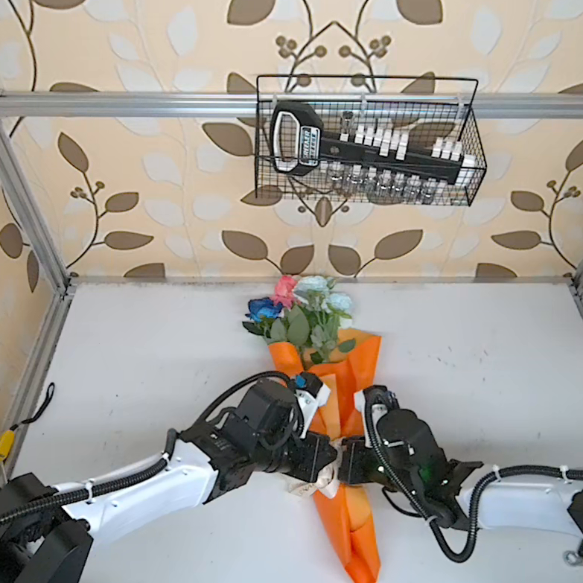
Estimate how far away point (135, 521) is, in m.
0.521
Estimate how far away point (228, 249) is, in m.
1.209
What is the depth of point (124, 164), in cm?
105.0
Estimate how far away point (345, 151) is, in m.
0.864
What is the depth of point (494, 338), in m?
1.133
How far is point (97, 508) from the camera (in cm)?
48.5
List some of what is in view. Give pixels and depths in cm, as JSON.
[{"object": "yellow tape measure", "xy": [3, 447], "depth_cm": 99.1}, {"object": "black socket wrench set", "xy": [370, 154], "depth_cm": 85.7}]
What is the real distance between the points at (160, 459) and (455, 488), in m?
0.356
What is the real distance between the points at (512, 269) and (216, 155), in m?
0.712
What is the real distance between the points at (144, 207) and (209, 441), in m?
0.648
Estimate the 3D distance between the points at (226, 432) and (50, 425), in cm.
51.2
